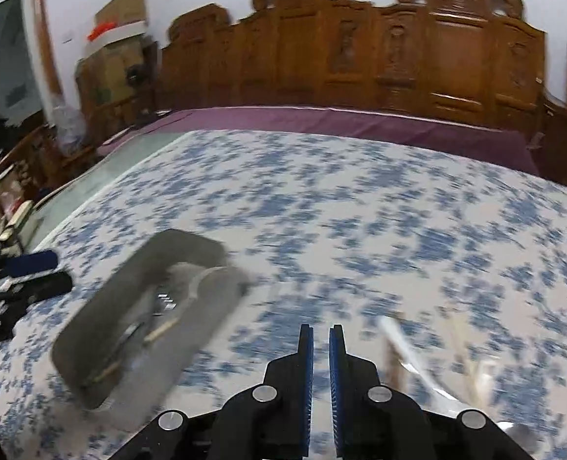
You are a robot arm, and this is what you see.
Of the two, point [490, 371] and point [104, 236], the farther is point [104, 236].
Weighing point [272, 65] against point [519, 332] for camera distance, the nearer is point [519, 332].
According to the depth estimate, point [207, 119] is 1366 millimeters from the camera.
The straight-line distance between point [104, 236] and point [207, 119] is 1051 millimeters.
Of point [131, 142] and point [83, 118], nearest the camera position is point [131, 142].
